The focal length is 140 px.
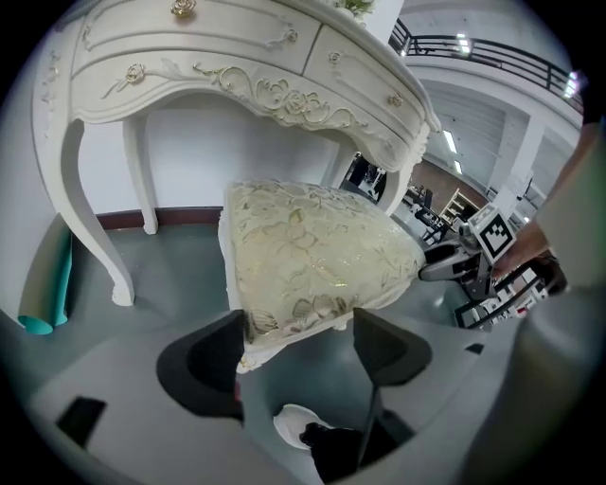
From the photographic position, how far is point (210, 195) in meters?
0.608

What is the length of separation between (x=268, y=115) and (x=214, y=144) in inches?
17.55

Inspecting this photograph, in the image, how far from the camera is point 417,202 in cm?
410.1

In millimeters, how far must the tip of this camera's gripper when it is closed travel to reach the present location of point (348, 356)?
511

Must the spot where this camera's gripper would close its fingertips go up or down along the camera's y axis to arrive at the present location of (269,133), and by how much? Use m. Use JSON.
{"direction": "up", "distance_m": 0.522}

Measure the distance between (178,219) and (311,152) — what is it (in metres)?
0.764

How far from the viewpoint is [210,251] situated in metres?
0.583

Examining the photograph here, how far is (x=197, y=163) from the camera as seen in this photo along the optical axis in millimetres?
479

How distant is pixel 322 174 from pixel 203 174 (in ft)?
2.020

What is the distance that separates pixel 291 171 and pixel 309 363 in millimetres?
824

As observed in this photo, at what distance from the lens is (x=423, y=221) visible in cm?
214.6

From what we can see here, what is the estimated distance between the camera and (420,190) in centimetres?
439.2

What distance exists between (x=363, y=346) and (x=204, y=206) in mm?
806

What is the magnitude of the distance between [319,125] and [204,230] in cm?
70.0

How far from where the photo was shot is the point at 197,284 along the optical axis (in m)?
0.456

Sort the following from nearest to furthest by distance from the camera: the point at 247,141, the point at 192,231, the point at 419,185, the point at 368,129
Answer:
the point at 368,129 → the point at 247,141 → the point at 192,231 → the point at 419,185

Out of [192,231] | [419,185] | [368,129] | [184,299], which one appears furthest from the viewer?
[419,185]

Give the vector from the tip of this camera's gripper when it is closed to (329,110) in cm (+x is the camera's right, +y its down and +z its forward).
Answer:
(4.3, -29.6, 9.5)

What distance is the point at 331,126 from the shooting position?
23.0 cm

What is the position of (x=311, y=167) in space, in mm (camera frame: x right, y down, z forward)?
(57, -408, 718)

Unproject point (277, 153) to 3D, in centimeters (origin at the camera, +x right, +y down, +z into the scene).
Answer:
(-10.9, -41.5, 60.1)

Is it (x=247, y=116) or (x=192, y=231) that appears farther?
(x=192, y=231)

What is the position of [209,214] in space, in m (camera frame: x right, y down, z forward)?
(-0.477, -0.147, 0.666)

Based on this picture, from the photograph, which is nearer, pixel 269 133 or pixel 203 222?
pixel 269 133

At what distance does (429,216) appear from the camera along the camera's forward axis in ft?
6.956

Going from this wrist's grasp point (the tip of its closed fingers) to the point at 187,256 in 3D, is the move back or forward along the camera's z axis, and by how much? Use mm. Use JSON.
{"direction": "forward", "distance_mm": 411}

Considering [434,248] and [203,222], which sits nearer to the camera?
[434,248]
